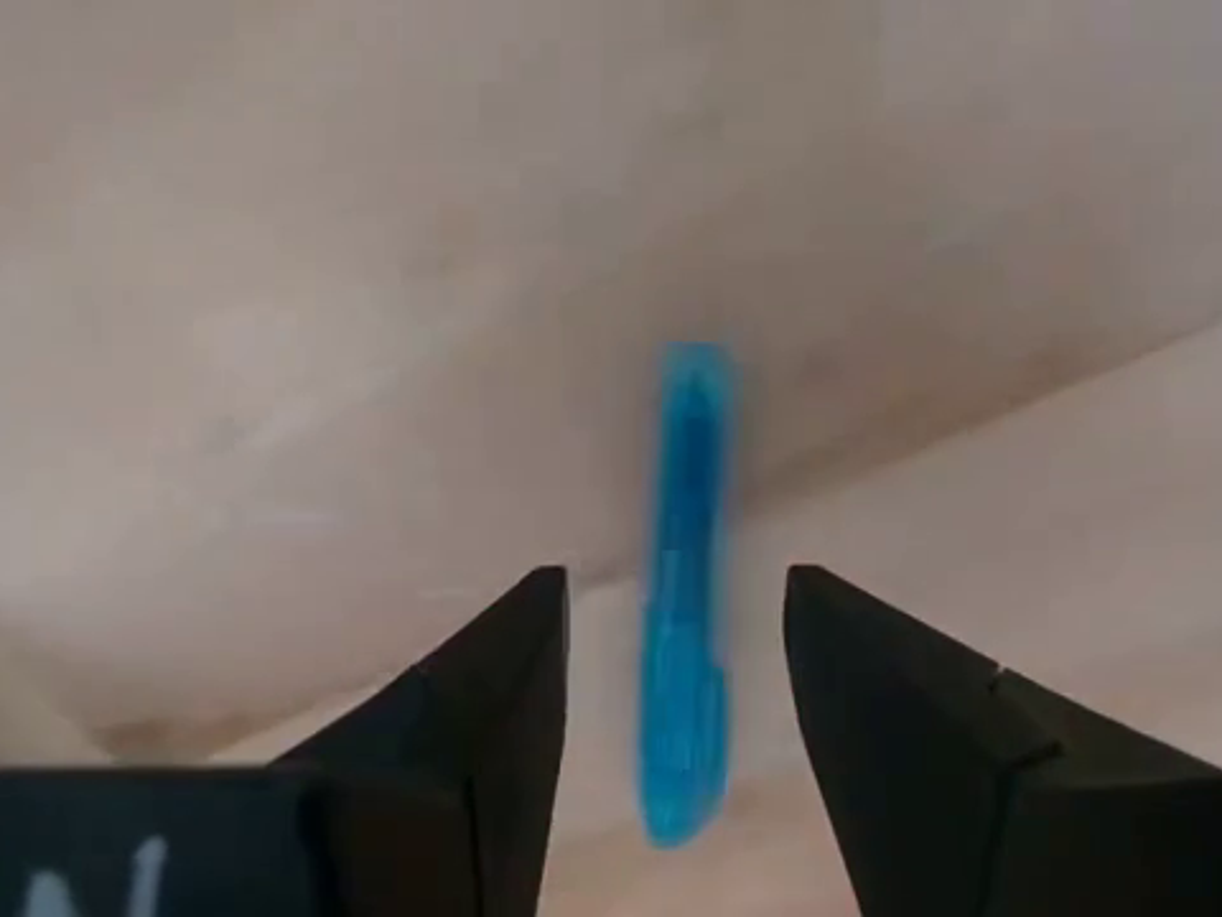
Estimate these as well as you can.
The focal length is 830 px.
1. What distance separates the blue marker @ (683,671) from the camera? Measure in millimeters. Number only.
140
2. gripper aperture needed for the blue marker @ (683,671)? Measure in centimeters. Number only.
1.2
